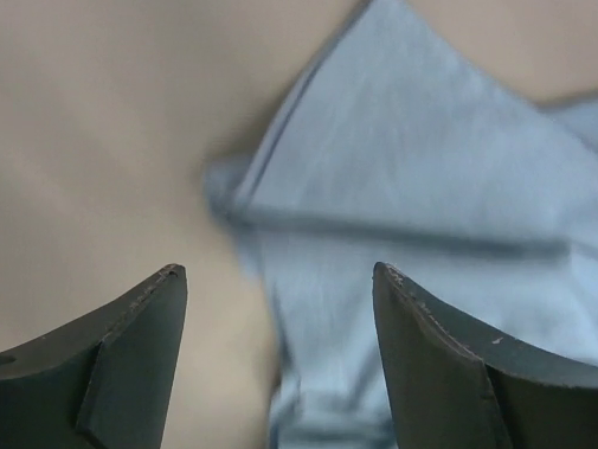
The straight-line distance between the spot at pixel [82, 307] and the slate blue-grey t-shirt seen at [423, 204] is 16.4 centimetres.
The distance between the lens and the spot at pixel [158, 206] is 19.5 centimetres.
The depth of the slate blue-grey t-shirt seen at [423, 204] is 22.5 centimetres.
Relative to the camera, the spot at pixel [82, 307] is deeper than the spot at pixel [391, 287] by 7.3 centimetres.
